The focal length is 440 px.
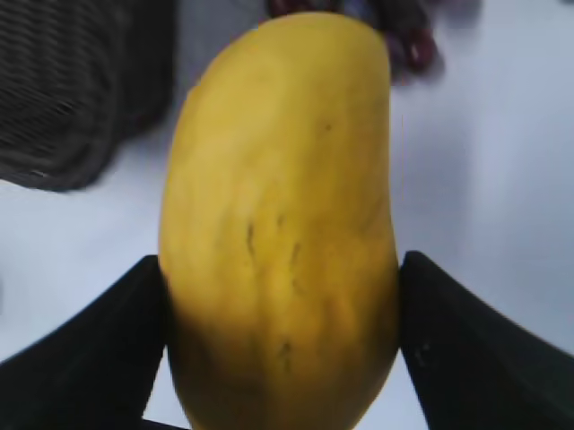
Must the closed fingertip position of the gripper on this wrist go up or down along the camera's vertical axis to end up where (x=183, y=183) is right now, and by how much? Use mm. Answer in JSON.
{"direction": "up", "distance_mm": 29}

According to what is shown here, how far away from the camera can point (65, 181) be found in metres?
0.197

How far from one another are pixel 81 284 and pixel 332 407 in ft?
0.940

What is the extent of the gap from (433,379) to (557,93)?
0.201m

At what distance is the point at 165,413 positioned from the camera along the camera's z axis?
1.081ft

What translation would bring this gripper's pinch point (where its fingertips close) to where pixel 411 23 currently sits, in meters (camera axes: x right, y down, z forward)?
(0.056, -0.104, 0.078)

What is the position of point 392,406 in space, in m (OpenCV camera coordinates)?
(0.067, 0.134, 0.286)

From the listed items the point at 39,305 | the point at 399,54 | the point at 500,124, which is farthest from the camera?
the point at 39,305

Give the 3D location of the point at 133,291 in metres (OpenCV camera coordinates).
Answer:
(-0.034, 0.021, 0.097)

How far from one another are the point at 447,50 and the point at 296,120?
0.190m

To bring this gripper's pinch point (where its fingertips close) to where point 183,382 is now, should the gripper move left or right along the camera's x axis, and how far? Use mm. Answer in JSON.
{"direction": "left", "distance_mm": 23}

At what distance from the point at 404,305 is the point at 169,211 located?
2.44 inches

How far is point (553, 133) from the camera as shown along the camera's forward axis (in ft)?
0.782

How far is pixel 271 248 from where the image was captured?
0.087 m

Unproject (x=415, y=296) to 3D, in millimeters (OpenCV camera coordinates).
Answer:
(30, 23, 103)

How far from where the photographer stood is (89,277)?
1.069 ft

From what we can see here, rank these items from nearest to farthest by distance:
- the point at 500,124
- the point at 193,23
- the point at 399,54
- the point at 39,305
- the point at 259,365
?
1. the point at 259,365
2. the point at 399,54
3. the point at 500,124
4. the point at 193,23
5. the point at 39,305

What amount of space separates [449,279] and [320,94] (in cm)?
5.1

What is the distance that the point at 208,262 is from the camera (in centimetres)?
9.1

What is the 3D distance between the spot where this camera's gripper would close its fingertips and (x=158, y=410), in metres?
0.266

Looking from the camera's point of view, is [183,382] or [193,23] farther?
[193,23]

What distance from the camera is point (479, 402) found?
0.244 ft

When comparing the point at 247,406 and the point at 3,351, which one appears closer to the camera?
the point at 247,406

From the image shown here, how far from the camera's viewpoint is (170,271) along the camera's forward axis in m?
0.099

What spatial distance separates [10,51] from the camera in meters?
0.262

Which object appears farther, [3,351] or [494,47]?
[3,351]

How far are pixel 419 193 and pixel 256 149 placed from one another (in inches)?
7.58
